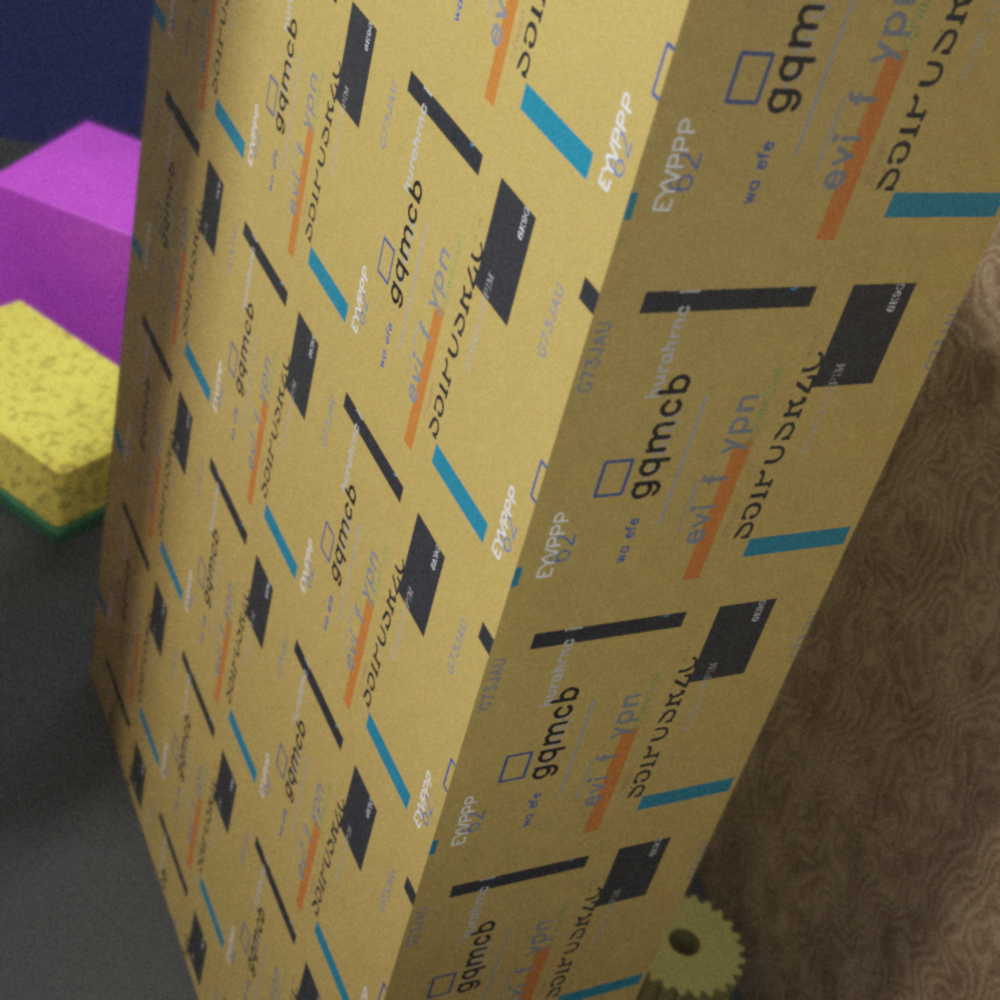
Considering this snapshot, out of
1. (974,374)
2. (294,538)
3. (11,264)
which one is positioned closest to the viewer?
(294,538)

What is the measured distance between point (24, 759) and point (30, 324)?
6.96 inches

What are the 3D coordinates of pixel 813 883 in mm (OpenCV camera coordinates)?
(79, 96, 390)

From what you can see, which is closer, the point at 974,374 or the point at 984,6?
the point at 984,6

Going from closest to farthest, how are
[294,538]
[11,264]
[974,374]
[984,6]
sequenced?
[984,6], [294,538], [974,374], [11,264]

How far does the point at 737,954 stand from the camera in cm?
41.0

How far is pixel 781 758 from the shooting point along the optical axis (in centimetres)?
41.0

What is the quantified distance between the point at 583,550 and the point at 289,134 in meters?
0.105

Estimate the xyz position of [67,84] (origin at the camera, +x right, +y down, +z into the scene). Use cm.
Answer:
(-61.8, -59.4, 221.9)

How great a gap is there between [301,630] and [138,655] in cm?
13.0

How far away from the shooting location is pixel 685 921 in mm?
414

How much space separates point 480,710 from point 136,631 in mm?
200

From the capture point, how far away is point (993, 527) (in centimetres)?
32.6

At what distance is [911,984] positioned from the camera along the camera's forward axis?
346mm

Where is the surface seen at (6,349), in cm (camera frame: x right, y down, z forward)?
(-16.8, -5.1, 52.8)

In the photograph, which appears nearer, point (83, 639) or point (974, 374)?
point (974, 374)

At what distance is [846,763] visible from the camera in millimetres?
378

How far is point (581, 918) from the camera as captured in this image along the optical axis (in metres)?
0.283

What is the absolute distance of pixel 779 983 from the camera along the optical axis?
40.4 cm

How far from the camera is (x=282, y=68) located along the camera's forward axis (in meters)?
0.275

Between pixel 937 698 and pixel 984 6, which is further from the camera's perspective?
pixel 937 698

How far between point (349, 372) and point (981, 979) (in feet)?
0.605

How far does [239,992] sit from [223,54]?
205 mm
